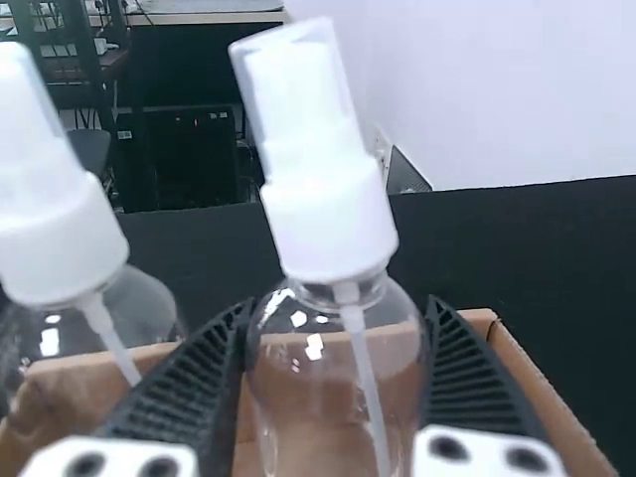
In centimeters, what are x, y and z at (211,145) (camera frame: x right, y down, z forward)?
(-31.3, -27.2, 140.6)

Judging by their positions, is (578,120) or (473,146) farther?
(473,146)

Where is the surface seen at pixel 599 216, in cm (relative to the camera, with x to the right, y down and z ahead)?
(20.2, -1.2, 31.9)

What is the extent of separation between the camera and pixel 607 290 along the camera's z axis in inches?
10.27

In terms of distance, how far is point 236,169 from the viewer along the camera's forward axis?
4.776ft

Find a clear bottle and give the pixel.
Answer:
(324, 369)

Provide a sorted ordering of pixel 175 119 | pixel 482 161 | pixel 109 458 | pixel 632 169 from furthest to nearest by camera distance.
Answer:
pixel 175 119, pixel 482 161, pixel 632 169, pixel 109 458

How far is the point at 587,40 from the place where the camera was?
1.741 feet

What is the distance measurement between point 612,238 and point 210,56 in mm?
1473

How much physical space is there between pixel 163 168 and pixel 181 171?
54 mm

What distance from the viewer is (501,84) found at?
2.268ft

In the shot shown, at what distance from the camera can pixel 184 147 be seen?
1398 millimetres

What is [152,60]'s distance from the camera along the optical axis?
1.440 metres

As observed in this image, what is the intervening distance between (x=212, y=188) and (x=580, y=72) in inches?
44.64

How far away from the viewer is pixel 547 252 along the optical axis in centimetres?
29.3

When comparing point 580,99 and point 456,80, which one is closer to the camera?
point 580,99

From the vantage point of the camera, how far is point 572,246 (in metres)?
0.295

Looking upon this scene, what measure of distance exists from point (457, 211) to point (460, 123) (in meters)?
0.519
